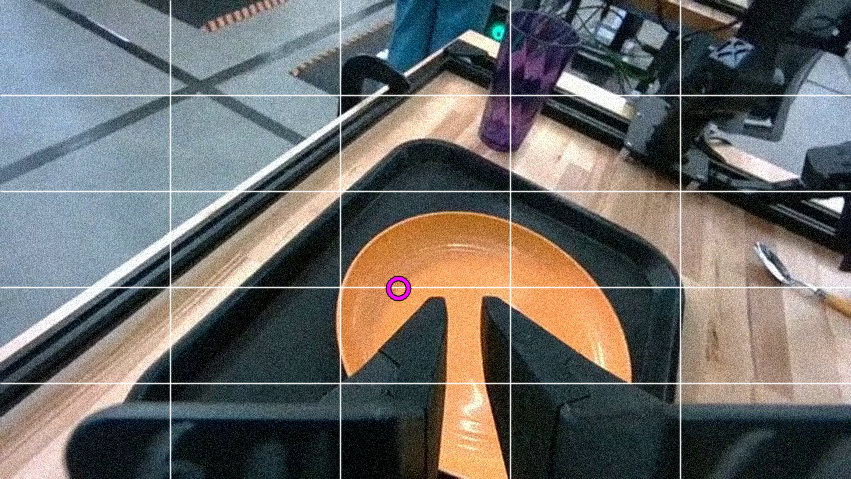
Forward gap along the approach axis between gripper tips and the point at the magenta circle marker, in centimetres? 25.8 cm.
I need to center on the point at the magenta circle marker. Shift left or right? Left.
